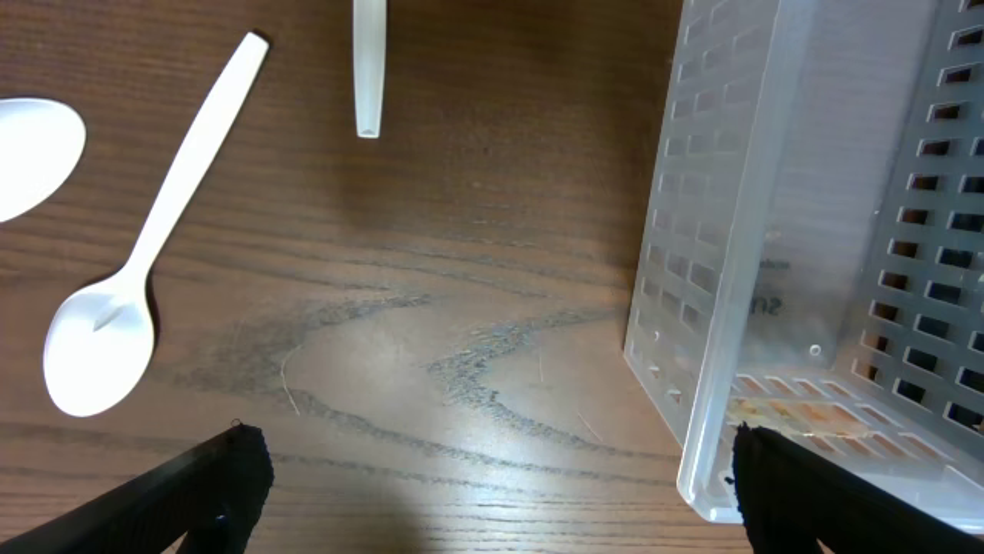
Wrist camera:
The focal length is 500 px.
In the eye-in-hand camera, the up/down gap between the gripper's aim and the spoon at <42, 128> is 4.2 centimeters up.
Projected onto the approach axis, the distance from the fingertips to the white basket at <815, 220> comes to 13.1 centimeters.
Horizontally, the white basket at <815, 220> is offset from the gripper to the right.
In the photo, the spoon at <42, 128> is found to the left of the gripper.
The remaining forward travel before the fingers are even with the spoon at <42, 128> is 11.0 centimeters.
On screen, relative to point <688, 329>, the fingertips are lower.
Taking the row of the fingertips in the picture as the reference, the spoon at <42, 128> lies above it.
